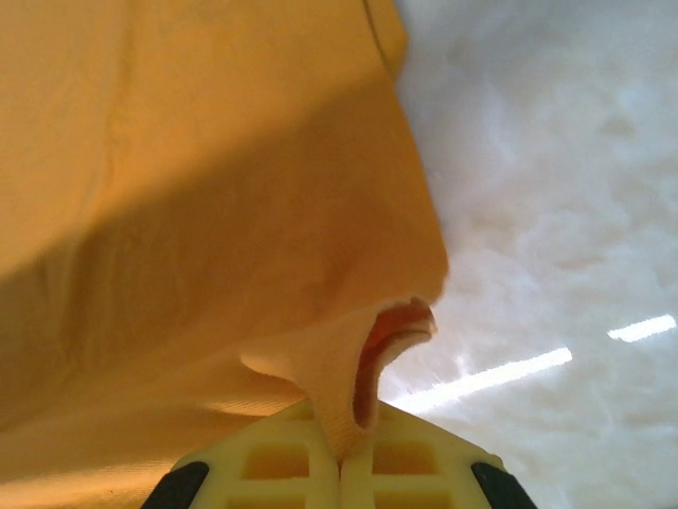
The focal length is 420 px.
nearest pick (the spot at column 50, row 221, the spot at column 478, row 428): The spot at column 478, row 428
depth difference (the spot at column 159, row 345 farther than the spot at column 571, row 242): 76 millimetres
the spot at column 380, row 111 camera range: 211 millimetres
the spot at column 228, row 473 z distance from camera: 61 millimetres
sensor-to-spot at column 387, row 279 distance: 223 millimetres
